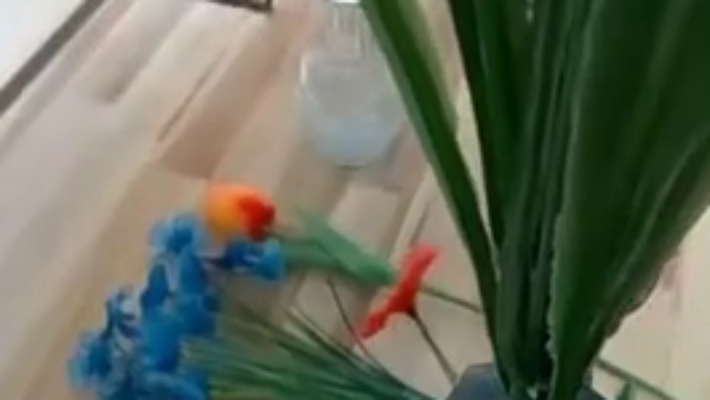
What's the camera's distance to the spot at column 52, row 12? It's roughly 46.5 centimeters from the lens.
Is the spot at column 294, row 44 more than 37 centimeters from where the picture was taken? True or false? true
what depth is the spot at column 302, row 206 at Its depth is about 57.4 centimeters.
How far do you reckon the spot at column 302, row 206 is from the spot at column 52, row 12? About 19.0 centimeters, straight-line.
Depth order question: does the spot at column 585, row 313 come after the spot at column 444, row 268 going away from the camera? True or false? false
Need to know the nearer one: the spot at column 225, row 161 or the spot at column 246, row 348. The spot at column 246, row 348 sits closer.
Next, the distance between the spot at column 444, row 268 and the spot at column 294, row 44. About 23.9 centimeters apart.
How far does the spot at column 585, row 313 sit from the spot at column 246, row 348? My estimate is 42.2 centimeters.
